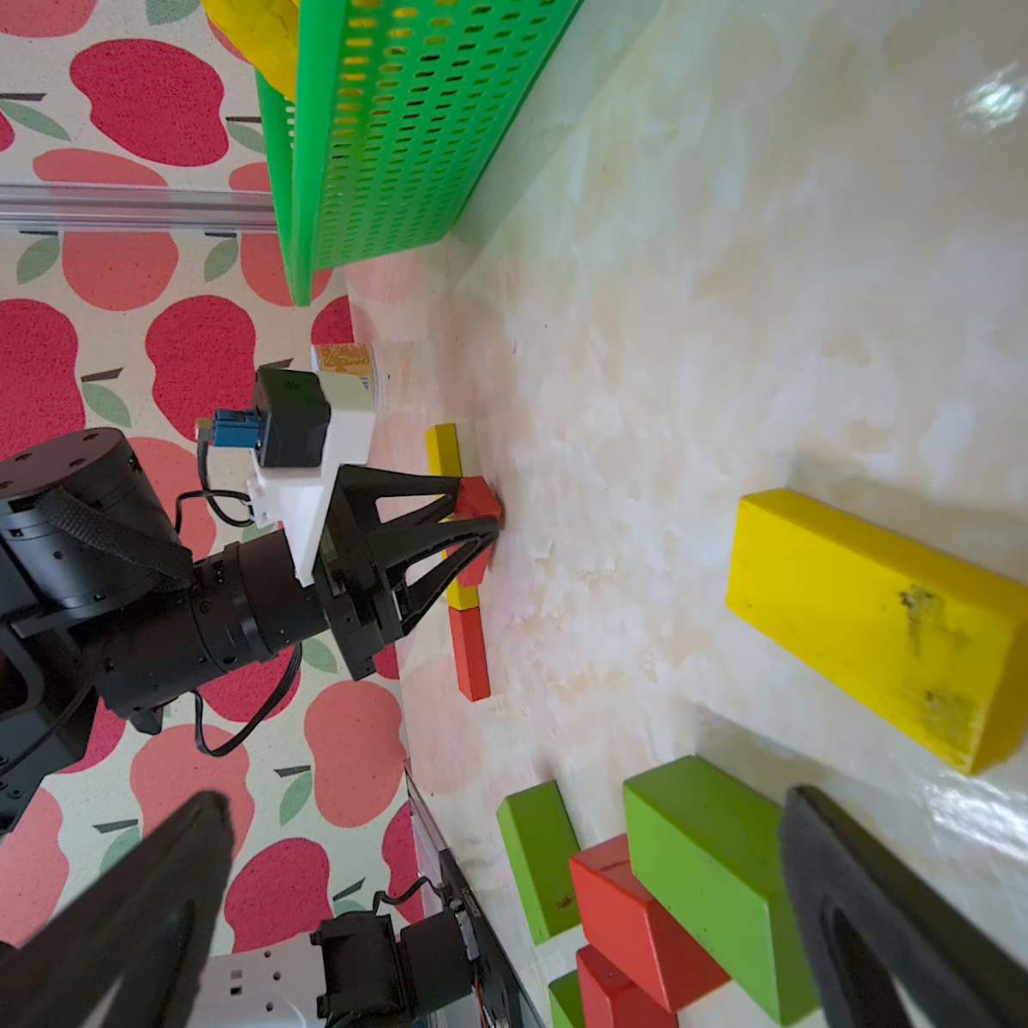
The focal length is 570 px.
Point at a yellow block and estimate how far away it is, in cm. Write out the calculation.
Position in the image: (931, 636)
Edge pixels: (851, 695), (914, 542)
Apparent size = sqrt((914 - 851)^2 + (695 - 542)^2) = 165 px
Real size: about 3.2 cm
Depth = focal length * real size / apparent size = 570 * 3.2 / 165 = 11.1 cm
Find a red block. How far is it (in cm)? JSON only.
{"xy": [634, 933], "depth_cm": 19.2}
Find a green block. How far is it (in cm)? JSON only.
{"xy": [702, 826], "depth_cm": 16.1}
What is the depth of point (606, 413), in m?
0.220
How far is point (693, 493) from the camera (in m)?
0.180
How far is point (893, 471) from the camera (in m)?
0.122
